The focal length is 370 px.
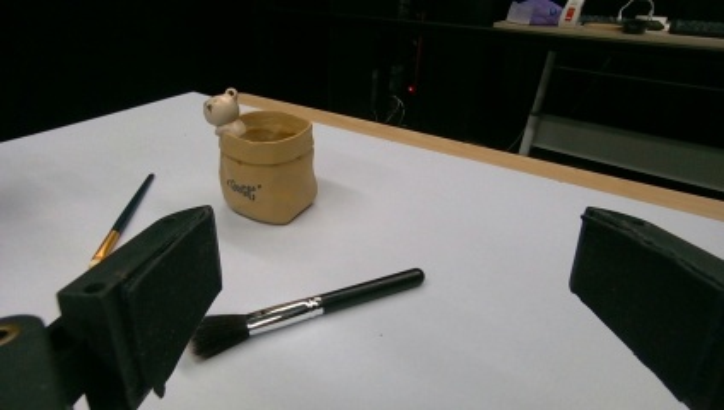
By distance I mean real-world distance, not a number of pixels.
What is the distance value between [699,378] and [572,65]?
5.507ft

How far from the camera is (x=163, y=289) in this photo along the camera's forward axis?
65mm

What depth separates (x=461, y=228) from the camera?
0.32 metres

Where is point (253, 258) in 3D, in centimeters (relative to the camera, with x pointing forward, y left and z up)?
(28.1, 8.2, -4.1)

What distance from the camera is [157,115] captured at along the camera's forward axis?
0.55m

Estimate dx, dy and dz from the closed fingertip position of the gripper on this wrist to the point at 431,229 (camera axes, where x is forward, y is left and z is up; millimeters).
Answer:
(202, -50, -15)

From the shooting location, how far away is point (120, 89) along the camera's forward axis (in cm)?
92.2

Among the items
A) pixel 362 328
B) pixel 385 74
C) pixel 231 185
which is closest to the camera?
pixel 362 328

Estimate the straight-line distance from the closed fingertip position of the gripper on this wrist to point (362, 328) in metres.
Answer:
0.13

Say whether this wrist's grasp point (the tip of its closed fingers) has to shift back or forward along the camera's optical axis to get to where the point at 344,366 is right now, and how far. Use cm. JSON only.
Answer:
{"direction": "forward", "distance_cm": 9.2}

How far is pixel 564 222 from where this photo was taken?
324 millimetres

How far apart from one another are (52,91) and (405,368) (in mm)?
964

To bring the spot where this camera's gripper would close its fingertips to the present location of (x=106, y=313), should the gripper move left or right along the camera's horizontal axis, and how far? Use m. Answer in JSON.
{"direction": "left", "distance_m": 0.045}

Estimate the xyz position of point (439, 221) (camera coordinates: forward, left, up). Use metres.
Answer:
(0.326, -0.068, -0.014)

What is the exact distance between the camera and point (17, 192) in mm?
356

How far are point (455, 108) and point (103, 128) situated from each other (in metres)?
1.51

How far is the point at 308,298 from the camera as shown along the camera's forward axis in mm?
232

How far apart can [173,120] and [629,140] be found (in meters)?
1.55

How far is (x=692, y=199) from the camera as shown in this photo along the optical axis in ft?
1.29

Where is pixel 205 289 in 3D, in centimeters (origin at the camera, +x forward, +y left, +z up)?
(8.1, 3.4, -1.9)

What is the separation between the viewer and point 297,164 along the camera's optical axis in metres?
0.30

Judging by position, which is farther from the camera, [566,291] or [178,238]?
[566,291]

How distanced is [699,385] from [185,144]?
0.50m

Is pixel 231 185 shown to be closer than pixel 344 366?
No

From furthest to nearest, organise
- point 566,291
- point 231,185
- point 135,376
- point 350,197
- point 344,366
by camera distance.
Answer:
point 350,197 > point 231,185 > point 566,291 > point 344,366 > point 135,376

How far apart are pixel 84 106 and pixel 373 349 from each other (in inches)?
37.94
